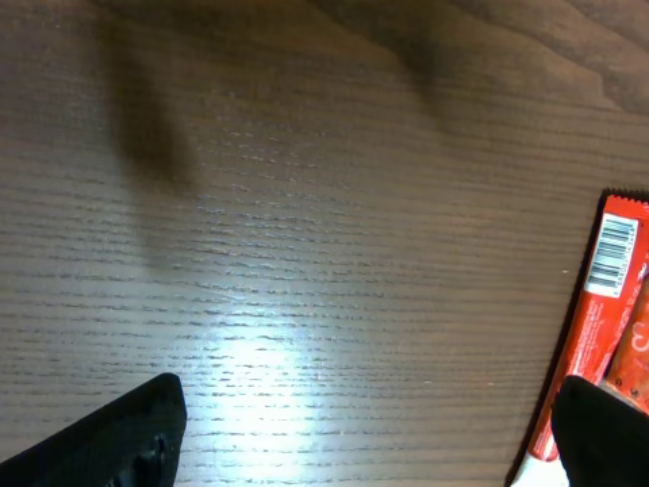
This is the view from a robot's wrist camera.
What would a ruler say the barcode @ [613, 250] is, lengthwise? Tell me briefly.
It's 3 centimeters long.
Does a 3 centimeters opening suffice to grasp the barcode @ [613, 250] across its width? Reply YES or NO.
YES
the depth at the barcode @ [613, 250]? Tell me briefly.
18 centimeters.
